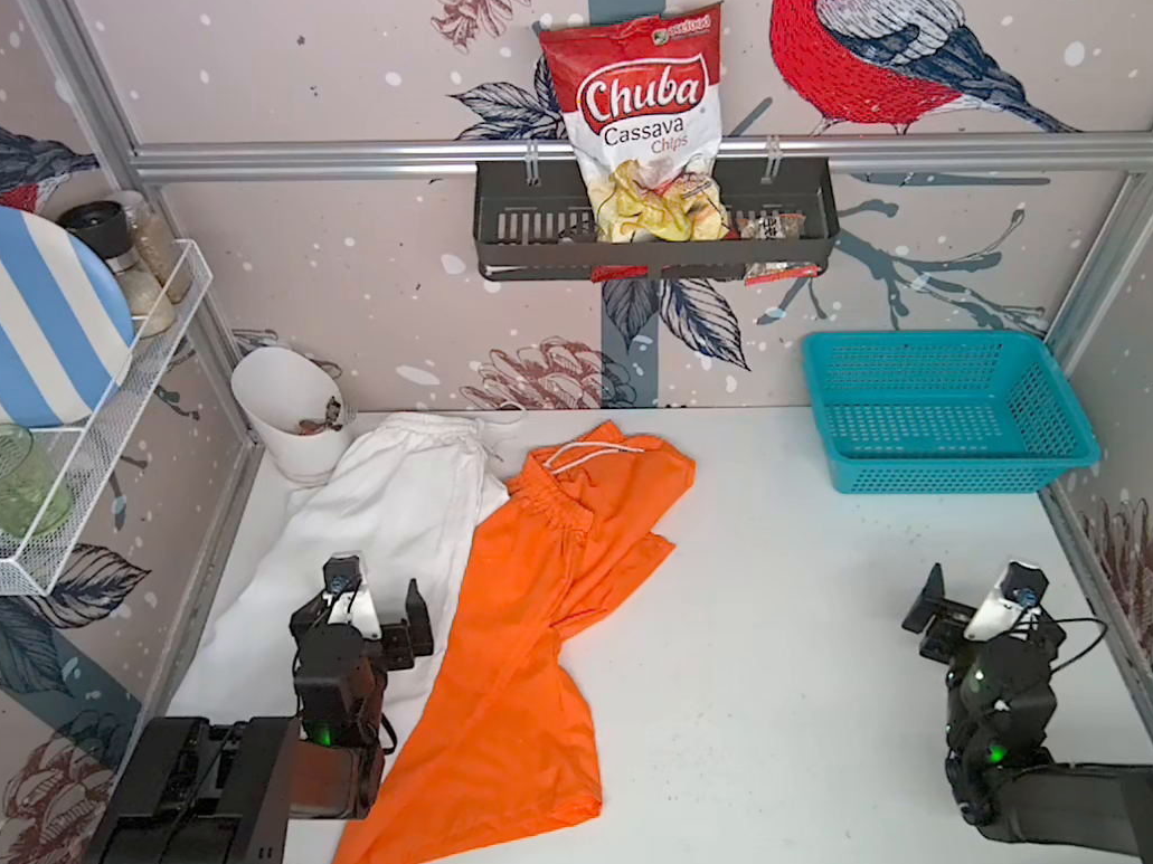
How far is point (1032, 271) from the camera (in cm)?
111.9
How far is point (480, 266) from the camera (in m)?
0.924
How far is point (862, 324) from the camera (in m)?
1.200
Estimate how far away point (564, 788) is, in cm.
85.3
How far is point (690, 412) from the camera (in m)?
1.267
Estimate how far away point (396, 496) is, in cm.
105.3
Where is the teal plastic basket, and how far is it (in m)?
(898, 412), 1.235 m
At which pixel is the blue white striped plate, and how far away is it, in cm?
(1, 314), 73.5 cm
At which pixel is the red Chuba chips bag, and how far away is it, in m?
(639, 97), 0.810 m
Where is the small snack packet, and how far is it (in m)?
(755, 225), 0.924 m
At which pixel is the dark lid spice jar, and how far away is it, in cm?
(109, 226), 80.4 cm
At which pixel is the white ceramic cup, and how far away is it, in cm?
(298, 410), 116.5 cm
